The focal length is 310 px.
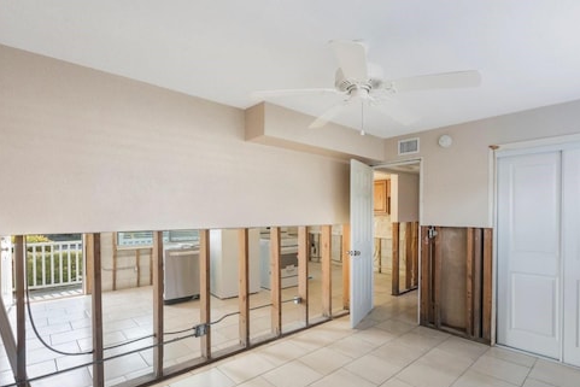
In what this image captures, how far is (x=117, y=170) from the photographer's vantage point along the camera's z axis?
2455mm

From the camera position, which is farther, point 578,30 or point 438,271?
point 438,271

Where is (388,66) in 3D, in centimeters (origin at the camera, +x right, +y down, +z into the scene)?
(69, -86, 212)

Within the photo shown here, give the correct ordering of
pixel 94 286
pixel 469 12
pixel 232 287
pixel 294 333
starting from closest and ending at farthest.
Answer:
pixel 469 12 → pixel 94 286 → pixel 294 333 → pixel 232 287

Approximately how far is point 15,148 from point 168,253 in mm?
2966

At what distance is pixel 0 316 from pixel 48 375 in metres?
0.64

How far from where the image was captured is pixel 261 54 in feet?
6.84

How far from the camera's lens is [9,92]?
215 cm

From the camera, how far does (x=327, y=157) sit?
151 inches

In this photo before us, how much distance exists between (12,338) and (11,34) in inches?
80.1

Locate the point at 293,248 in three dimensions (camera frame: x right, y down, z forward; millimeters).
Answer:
(104, 1060, 5693)

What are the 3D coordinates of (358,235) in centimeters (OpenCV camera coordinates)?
(91, 56, 388)

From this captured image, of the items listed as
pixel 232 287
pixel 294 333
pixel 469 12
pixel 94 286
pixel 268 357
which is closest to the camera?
pixel 469 12

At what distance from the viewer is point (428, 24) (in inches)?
64.9

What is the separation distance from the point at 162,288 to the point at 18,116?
1531 mm

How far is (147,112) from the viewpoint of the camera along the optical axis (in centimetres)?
261

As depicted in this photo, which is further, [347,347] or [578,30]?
[347,347]

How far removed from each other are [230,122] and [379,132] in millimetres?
1821

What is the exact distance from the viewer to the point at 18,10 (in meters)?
1.79

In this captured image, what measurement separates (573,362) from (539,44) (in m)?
2.78

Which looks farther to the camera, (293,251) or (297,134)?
(293,251)

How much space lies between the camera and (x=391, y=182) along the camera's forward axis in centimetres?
544

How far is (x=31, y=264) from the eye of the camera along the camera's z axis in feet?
18.2
